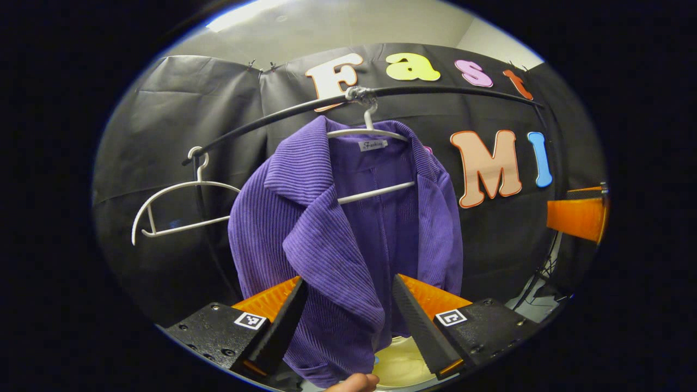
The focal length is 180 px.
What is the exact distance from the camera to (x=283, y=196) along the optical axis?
13.2 centimetres

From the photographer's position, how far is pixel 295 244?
125 mm

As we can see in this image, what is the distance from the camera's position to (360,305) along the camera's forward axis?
11.9cm

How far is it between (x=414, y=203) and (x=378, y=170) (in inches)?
3.27

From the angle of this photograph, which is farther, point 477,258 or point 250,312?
point 477,258

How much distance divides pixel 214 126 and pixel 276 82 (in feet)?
1.459

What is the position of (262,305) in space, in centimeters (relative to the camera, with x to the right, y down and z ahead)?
(-5.4, 7.6, 8.0)

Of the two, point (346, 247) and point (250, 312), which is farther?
point (346, 247)

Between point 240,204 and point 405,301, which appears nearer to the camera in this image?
point 405,301

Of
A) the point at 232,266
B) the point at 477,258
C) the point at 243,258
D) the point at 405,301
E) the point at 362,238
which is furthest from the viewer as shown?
the point at 477,258

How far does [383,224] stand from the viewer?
0.236 m

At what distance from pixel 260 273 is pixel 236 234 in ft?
0.143

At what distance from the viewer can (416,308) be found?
0.078 meters

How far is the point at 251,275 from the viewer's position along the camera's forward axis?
123mm

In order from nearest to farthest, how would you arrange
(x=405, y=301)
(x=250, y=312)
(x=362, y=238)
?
1. (x=250, y=312)
2. (x=405, y=301)
3. (x=362, y=238)

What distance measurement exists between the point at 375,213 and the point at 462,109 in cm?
60.5

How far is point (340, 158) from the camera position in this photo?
0.659ft

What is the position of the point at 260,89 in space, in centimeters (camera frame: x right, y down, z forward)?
(-43.5, -61.3, 61.0)

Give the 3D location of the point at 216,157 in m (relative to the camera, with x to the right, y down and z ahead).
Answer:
(-0.426, -0.153, 0.431)

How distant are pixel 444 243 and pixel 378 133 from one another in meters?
0.202

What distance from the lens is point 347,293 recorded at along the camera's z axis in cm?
12.0

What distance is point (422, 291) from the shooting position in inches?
3.92

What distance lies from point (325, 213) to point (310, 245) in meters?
0.030
